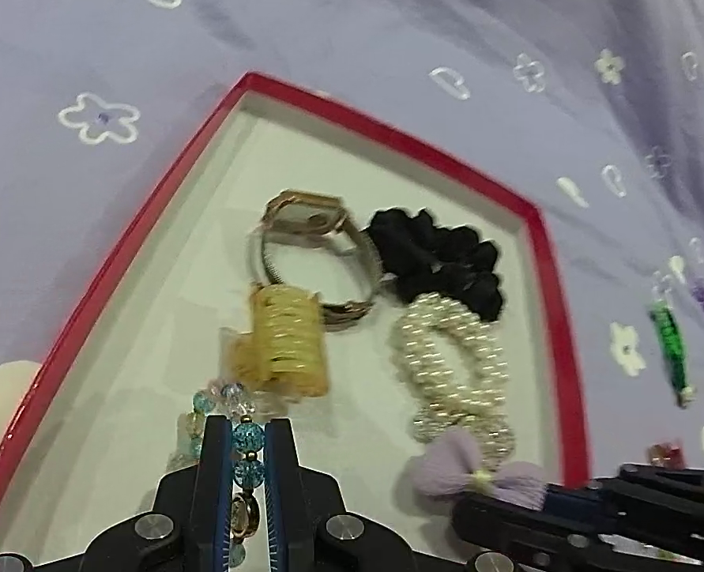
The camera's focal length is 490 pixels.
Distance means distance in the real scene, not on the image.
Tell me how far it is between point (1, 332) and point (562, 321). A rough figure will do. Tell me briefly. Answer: That's roughly 26 centimeters.
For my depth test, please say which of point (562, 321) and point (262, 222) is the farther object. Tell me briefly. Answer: Point (562, 321) is farther.
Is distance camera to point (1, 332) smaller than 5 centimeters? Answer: No
